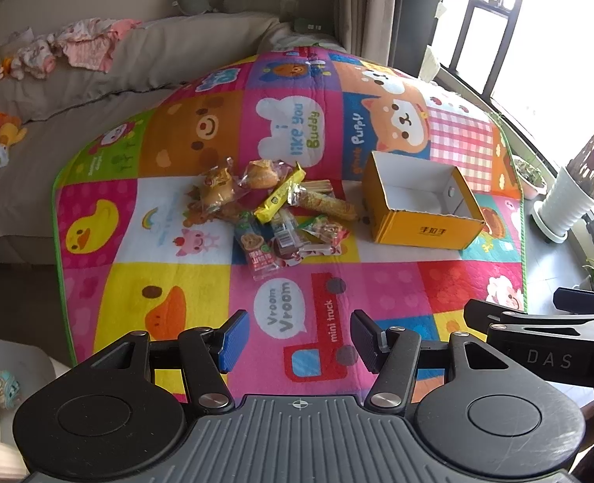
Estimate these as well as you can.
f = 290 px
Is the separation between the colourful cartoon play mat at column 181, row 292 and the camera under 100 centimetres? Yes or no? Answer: Yes
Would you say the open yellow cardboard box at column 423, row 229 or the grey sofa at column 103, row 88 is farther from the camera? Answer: The grey sofa
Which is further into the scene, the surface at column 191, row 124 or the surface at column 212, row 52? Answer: The surface at column 212, row 52
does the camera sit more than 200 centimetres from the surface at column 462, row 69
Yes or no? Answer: Yes
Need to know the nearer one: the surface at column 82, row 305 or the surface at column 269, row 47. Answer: The surface at column 82, row 305
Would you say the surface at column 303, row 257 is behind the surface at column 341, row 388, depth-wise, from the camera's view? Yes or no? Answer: Yes
